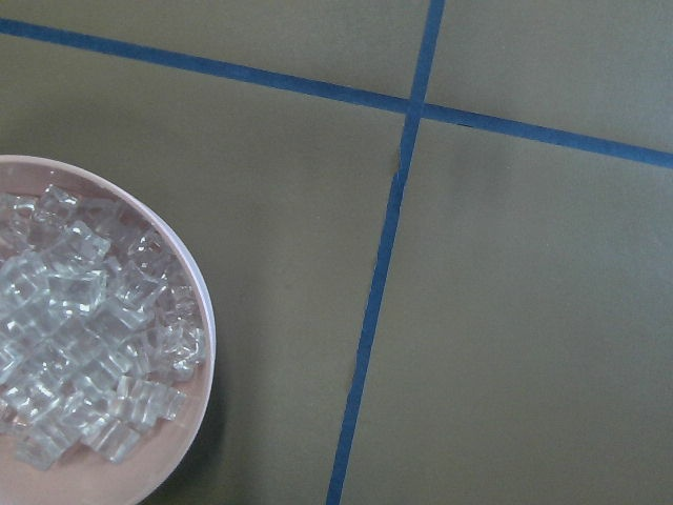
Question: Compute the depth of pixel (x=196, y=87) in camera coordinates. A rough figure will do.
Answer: 33 cm

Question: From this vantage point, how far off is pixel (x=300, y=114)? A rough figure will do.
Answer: 33 cm

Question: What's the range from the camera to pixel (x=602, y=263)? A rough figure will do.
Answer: 34 cm

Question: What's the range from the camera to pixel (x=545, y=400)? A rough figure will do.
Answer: 35 cm

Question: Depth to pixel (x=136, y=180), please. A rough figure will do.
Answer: 34 cm

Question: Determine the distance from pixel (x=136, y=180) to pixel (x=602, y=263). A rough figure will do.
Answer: 33 cm

